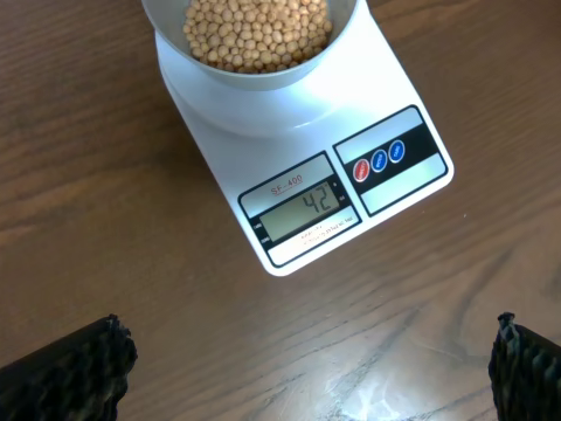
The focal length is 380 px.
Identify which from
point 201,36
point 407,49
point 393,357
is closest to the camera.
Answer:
point 201,36

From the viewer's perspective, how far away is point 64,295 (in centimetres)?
26.9

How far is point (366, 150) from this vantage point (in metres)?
0.258

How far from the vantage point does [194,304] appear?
0.875ft

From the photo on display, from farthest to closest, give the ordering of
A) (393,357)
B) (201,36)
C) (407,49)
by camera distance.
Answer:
(407,49) > (393,357) > (201,36)

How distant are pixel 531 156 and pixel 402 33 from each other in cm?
13.9

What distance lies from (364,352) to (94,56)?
28.9 cm

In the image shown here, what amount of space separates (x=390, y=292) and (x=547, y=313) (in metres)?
0.120

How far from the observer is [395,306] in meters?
0.265

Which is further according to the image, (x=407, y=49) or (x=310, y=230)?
(x=407, y=49)

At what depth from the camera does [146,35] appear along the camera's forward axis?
290 mm

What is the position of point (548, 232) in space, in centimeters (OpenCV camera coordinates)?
(20.4, 1.6, 26.9)

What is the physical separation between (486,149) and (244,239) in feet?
0.640

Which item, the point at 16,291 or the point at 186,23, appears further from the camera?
the point at 16,291

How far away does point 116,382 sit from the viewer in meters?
0.096

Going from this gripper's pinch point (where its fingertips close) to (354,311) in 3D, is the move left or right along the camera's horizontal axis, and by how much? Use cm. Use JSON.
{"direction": "right", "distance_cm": 4.5}

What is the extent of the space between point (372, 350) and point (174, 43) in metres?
0.231

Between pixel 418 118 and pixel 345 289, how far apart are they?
0.131 meters

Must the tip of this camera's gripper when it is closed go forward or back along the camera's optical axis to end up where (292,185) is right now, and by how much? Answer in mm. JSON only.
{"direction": "forward", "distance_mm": 160}

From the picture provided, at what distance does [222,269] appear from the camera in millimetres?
269

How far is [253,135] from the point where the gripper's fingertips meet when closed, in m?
0.173

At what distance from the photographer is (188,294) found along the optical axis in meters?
0.268

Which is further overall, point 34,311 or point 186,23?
point 34,311

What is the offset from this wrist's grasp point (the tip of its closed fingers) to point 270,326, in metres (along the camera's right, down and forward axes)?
(-0.014, 0.047, 0.170)

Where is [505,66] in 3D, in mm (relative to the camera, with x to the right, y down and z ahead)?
(179, -115, 285)

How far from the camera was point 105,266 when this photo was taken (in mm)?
271

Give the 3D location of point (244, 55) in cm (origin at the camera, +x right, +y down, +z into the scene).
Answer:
(-2.1, -9.3, 23.1)
